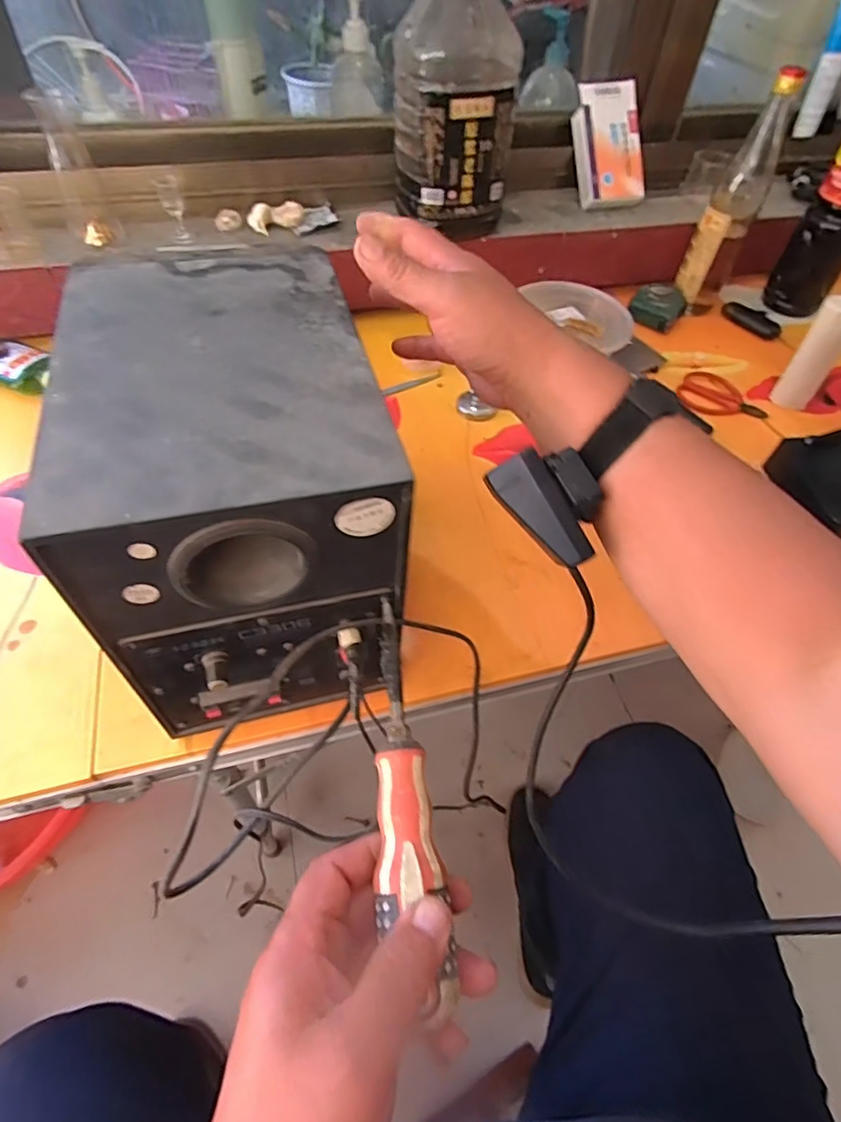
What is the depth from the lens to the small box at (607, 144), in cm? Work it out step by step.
Opposite edges: (602, 81), (614, 208)
Real size across the view ≈ 16.8 cm
Apparent size = √((614 − 602)² + (208 − 81)²) = 128 px
Focal length ≈ 560 px
Depth = focal length × real size / apparent size = 560 × 16.8 / 128 = 73.5 cm
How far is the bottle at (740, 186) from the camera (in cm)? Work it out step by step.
Opposite edges: (801, 67), (687, 308)
Real size across the view ≈ 33.2 cm
Apparent size = √((801 − 687)² + (308 − 67)²) = 267 px
Depth = focal length × real size / apparent size = 560 × 33.2 / 267 = 69.6 cm
